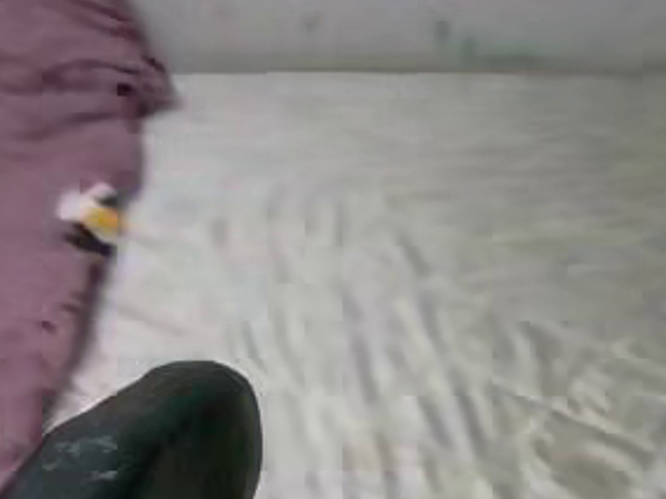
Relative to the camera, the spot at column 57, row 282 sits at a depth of 84cm.
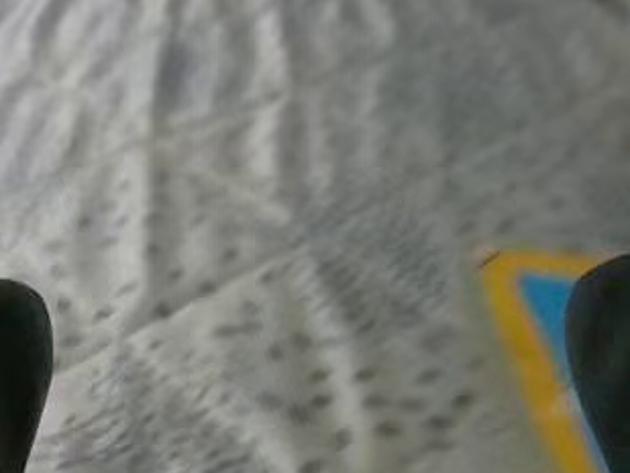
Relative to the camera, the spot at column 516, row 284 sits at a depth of 34cm.
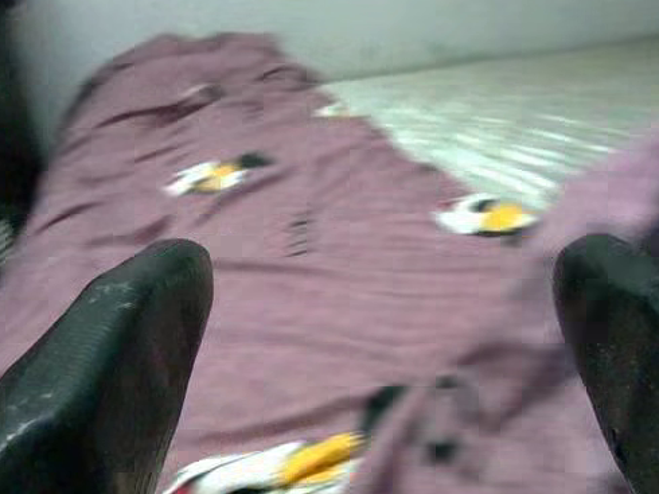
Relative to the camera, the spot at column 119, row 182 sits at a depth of 68cm.
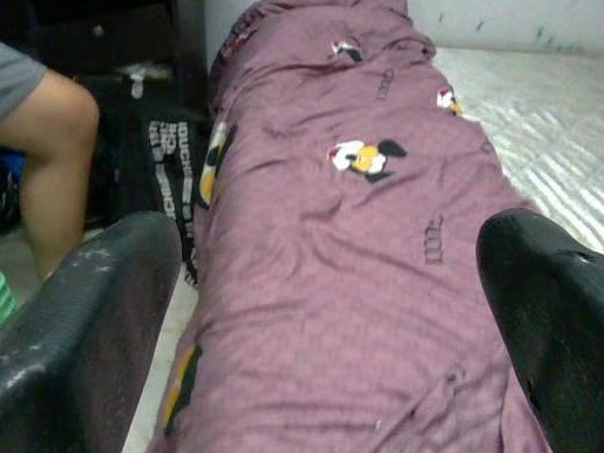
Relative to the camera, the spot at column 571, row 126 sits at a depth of 98cm.
